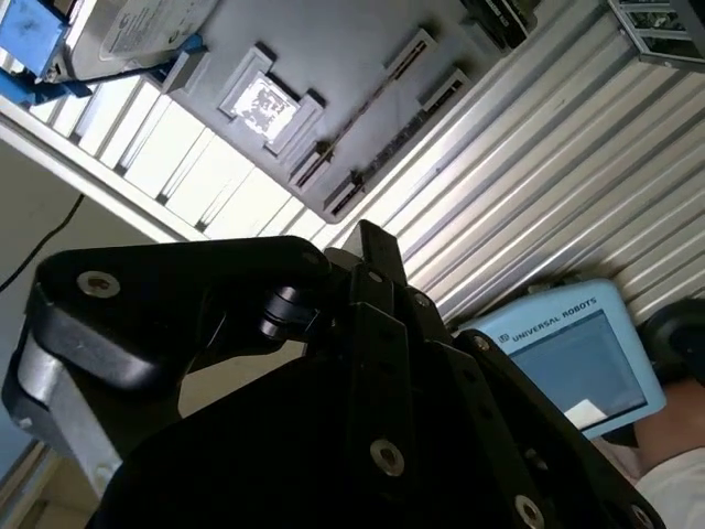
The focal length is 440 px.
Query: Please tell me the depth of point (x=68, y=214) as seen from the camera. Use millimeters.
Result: 387
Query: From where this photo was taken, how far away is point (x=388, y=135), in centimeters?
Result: 33.8
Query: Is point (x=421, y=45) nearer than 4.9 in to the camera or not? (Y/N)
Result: N
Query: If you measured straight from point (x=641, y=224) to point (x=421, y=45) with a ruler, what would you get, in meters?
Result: 0.255
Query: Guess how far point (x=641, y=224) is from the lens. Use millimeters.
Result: 382
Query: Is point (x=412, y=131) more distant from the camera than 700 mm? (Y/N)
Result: N
